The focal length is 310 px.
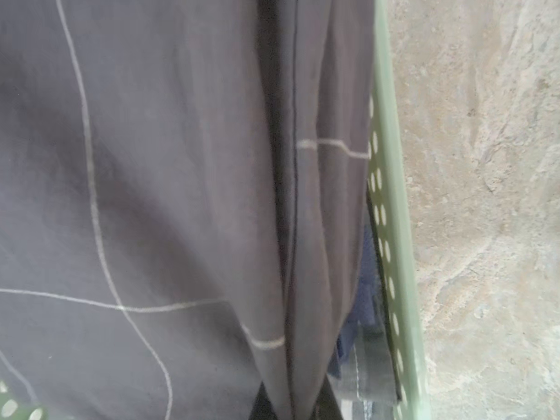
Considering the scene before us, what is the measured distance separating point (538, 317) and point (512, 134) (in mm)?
107

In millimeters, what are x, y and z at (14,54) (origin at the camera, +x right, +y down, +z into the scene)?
(-65, -36, 78)

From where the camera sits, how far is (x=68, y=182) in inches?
3.35

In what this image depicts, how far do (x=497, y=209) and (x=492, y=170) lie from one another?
2.3cm

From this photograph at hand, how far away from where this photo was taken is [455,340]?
19.3 centimetres

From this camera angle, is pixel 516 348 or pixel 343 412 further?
pixel 516 348

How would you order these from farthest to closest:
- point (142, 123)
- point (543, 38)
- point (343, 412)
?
1. point (543, 38)
2. point (343, 412)
3. point (142, 123)

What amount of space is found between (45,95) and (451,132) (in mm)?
202

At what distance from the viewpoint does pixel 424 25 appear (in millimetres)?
191

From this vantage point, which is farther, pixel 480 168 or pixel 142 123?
pixel 480 168

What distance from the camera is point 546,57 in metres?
0.178

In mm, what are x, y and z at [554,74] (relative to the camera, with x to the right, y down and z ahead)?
(168, -77, 178)

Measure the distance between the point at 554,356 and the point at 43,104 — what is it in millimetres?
272

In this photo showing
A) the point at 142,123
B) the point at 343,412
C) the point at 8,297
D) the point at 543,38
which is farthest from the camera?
the point at 543,38

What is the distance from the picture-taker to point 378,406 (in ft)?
0.510

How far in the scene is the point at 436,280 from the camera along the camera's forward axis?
0.637 feet

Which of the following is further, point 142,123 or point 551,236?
point 551,236

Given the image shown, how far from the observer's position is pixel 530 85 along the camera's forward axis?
0.180 m

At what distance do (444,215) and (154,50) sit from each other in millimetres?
185

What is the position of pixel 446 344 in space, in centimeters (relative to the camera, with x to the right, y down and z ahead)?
(10.7, 8.0, 19.4)

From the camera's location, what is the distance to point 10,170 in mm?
86

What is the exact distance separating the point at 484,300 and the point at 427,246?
0.151 ft

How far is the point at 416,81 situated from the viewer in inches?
7.59
